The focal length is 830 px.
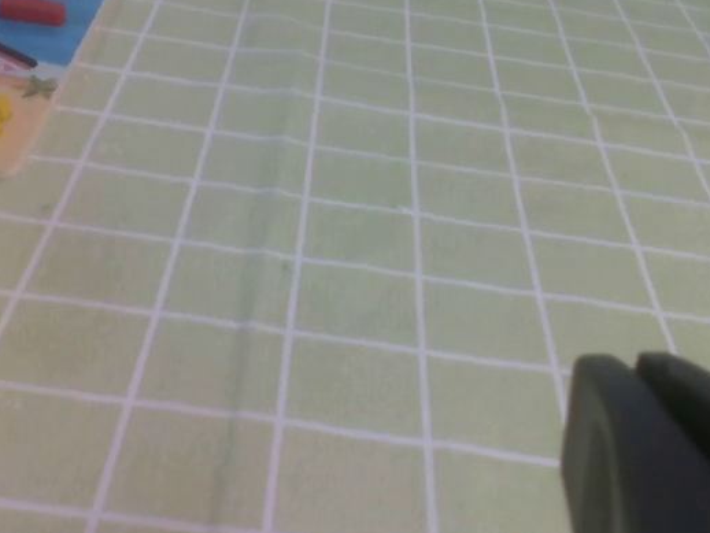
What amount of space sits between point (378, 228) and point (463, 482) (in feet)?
0.40

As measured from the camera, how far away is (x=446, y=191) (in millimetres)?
370

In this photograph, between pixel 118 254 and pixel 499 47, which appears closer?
pixel 118 254

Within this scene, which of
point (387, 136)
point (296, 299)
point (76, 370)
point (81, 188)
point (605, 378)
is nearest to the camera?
point (605, 378)

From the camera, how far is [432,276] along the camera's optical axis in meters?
0.33

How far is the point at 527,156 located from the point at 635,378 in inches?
12.11

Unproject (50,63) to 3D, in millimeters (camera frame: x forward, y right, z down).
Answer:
(390, -145, -97)

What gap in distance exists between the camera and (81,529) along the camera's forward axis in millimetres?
225

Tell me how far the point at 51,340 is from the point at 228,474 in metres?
0.08

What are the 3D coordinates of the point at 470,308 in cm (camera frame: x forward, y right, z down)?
(31.6, 4.4, 1.6)

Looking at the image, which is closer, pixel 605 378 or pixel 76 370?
pixel 605 378

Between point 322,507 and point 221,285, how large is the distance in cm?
9.6

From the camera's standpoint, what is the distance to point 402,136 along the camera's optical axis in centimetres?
39.8

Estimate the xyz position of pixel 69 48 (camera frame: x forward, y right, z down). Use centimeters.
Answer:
(40.3, -14.1, -10.8)

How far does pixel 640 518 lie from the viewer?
0.08 meters

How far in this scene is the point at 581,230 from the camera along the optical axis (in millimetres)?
365

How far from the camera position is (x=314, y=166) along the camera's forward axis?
36.8 cm

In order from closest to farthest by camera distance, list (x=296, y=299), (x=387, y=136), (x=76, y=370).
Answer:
(x=76, y=370), (x=296, y=299), (x=387, y=136)

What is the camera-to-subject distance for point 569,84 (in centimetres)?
46.3

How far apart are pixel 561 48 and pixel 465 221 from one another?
19.2cm

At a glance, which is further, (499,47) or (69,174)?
(499,47)

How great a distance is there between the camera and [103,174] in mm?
340

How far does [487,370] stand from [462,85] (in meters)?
0.20
